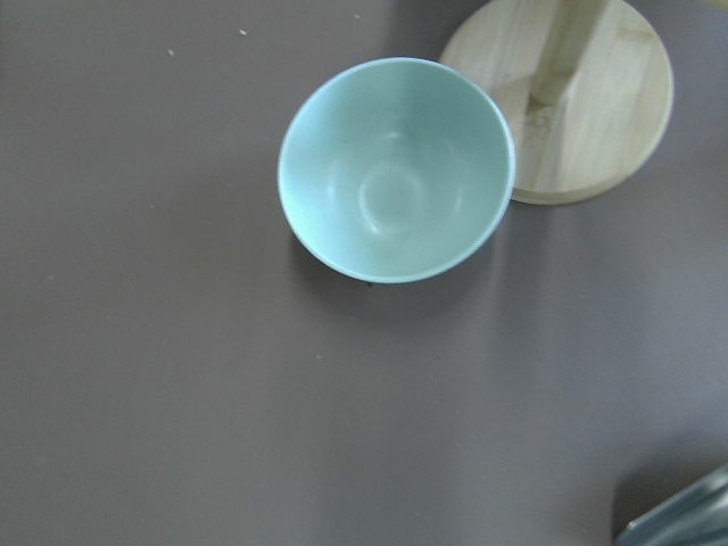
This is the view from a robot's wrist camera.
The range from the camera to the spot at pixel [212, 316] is 36 cm.
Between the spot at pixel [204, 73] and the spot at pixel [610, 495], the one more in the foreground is the spot at pixel [610, 495].
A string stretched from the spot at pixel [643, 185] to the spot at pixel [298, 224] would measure 22 cm.
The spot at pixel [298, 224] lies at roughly 31 cm from the camera.
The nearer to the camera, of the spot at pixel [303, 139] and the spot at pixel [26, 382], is the spot at pixel [303, 139].
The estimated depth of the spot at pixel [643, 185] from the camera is 33 cm.
